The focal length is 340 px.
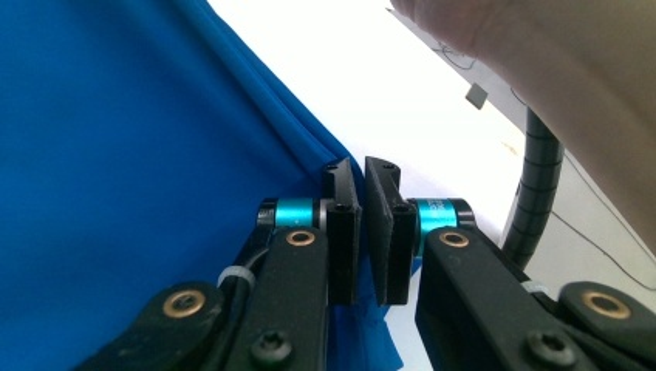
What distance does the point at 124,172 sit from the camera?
0.14 meters

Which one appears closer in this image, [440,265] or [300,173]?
[440,265]

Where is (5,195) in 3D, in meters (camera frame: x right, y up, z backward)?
(-0.103, -0.003, -0.106)

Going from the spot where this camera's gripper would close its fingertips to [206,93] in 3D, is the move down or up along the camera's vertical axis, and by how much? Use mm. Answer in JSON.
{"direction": "up", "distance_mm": 48}

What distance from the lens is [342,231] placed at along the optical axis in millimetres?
87

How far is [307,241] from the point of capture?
0.07m

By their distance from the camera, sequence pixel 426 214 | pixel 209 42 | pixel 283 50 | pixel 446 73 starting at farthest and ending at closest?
1. pixel 446 73
2. pixel 283 50
3. pixel 209 42
4. pixel 426 214

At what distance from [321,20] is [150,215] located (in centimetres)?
20.6

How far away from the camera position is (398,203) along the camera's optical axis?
0.09 m

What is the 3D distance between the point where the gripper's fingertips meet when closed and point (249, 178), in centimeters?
7.4

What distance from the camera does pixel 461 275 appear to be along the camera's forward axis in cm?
6.3

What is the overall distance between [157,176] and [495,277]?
136 millimetres

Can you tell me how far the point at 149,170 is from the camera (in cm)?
14.4

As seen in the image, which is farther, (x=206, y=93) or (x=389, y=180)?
(x=206, y=93)

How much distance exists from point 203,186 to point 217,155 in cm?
1.7

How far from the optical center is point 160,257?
0.433ft

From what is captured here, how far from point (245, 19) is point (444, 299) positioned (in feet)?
0.73

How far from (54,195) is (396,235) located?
117mm

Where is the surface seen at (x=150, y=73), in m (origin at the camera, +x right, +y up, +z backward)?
(-0.086, 0.054, -0.162)

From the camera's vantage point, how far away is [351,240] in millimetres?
88

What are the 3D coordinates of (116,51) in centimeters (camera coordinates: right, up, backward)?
(-9.9, 6.3, -15.6)

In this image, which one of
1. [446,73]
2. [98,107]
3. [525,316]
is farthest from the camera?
[446,73]

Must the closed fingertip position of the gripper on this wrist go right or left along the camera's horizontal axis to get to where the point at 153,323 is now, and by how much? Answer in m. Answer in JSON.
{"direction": "left", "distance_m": 0.038}

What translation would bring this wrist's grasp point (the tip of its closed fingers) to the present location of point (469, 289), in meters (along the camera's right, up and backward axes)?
(0.015, -0.016, 0.053)

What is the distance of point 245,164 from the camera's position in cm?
16.8

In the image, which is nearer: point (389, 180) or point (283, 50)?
point (389, 180)

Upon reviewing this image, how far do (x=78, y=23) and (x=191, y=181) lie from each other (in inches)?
3.40
